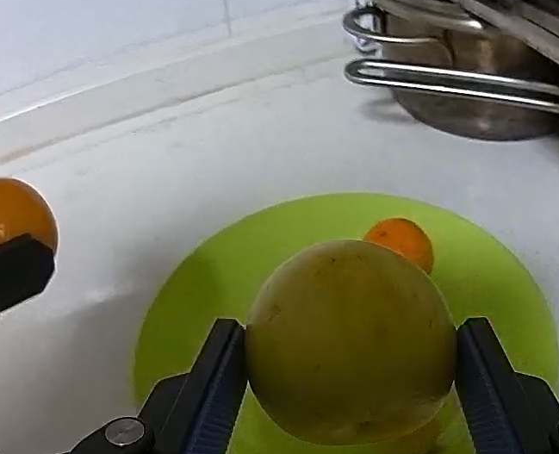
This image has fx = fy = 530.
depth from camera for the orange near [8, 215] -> 14.2 centimetres.
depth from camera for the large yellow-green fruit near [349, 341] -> 10.4 centimetres.
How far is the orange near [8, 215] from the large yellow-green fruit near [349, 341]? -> 10.4 centimetres.
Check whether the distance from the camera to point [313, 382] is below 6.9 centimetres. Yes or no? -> No.
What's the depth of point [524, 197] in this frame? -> 34.3 centimetres.
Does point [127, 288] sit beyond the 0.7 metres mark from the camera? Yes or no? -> No.
